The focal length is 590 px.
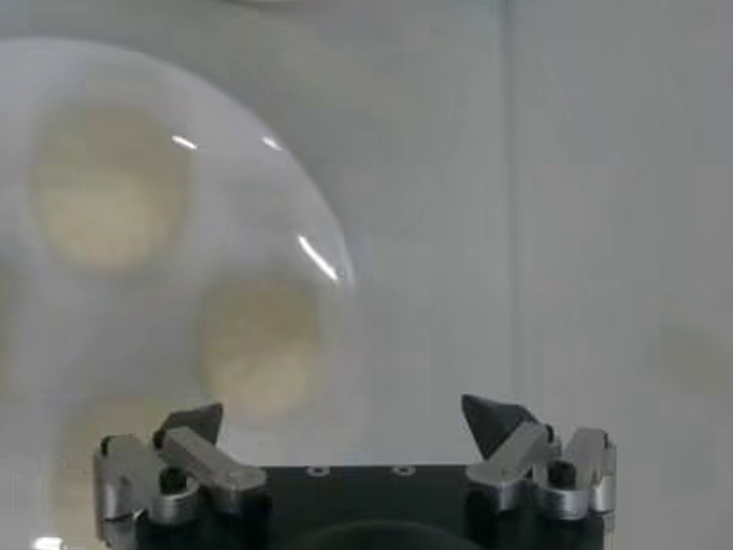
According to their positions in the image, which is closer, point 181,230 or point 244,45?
point 181,230

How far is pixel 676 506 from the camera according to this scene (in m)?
0.436

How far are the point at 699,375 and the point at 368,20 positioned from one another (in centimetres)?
35.3

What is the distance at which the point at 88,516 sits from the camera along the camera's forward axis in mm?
277

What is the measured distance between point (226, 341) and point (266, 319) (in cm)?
2.8

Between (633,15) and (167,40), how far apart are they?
0.374 m

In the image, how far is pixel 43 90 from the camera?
271 millimetres

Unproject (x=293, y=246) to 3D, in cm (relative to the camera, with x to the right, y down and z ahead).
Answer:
(-4.6, -1.8, 36.2)

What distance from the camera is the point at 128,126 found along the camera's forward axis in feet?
0.996

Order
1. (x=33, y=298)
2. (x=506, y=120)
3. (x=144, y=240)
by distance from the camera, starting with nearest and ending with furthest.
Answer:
(x=33, y=298) → (x=144, y=240) → (x=506, y=120)

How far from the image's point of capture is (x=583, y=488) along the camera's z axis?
5.96 inches

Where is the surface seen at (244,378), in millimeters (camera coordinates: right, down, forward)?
(-72, 61, 342)

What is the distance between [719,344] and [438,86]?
284 mm

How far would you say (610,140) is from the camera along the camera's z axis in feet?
1.633

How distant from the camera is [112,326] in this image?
11.63 inches

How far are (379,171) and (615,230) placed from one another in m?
0.200

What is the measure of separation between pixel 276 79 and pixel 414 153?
0.130 metres

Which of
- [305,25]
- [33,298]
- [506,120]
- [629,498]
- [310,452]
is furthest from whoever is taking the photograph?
[506,120]

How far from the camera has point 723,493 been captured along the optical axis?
0.417 m

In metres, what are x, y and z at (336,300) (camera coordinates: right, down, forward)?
(-0.020, 0.016, 0.373)

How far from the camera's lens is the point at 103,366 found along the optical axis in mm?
291

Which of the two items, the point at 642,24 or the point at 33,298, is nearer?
the point at 33,298

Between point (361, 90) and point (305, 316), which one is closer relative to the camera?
point (305, 316)
